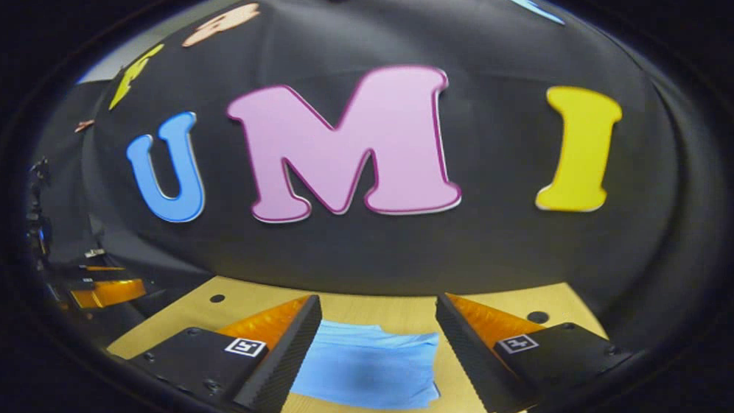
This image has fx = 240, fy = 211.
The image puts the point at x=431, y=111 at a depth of 32.8 centimetres.
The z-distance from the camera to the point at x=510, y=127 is 32.0 centimetres.
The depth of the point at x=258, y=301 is 58.3 centimetres.
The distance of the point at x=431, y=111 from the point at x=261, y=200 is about 35.1 centimetres.
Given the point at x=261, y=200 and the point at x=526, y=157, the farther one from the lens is the point at x=261, y=200.
